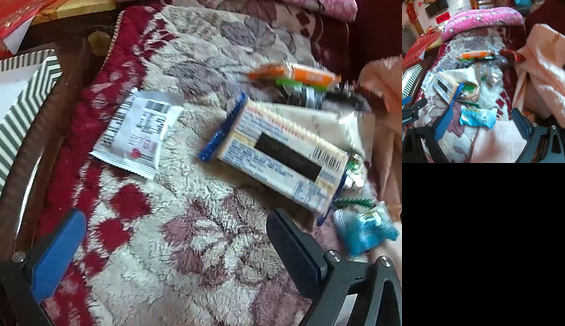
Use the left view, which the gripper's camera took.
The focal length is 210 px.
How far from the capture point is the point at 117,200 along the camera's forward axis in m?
0.158

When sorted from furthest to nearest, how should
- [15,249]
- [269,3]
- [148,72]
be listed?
[269,3] → [148,72] → [15,249]

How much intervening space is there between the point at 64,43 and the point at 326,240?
1.403 feet

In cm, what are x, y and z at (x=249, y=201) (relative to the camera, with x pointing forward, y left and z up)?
(16.7, -3.9, -3.2)

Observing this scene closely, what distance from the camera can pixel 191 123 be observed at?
199 mm

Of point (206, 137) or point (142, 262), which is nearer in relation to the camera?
point (142, 262)

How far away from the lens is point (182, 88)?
20.5 cm

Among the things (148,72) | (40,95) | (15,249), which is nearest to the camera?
(15,249)

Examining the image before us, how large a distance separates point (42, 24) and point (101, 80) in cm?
37.9

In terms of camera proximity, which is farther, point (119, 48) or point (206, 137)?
point (119, 48)

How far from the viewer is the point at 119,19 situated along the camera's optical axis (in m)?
0.291

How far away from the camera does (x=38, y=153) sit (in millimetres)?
159

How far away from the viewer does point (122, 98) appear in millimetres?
205

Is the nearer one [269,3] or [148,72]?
[148,72]

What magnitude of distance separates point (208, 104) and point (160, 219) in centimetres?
11.8

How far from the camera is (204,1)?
0.333 metres

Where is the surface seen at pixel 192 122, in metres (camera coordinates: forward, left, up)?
(0.200, 0.008, 0.039)

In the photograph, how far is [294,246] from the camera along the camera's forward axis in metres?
0.081

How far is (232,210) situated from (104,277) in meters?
0.109

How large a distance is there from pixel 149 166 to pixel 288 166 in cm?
11.1

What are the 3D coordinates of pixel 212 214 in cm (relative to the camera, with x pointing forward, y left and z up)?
(15.9, -0.9, -3.9)

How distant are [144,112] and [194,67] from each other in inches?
4.35

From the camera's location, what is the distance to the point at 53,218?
0.147 metres
